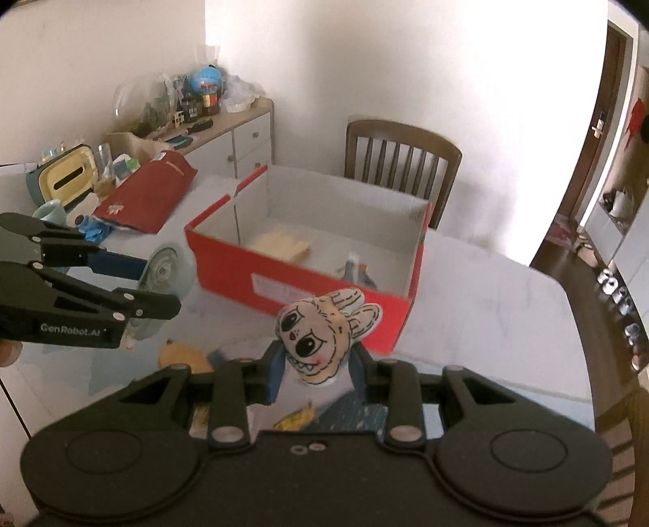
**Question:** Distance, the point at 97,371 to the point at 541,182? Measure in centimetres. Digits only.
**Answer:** 141.7

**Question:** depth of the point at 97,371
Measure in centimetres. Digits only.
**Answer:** 29.9

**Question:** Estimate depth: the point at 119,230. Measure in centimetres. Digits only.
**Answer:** 51.1

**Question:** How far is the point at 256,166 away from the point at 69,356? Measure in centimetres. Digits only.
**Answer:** 102.2

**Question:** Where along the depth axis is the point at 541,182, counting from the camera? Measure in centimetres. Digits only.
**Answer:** 91.5

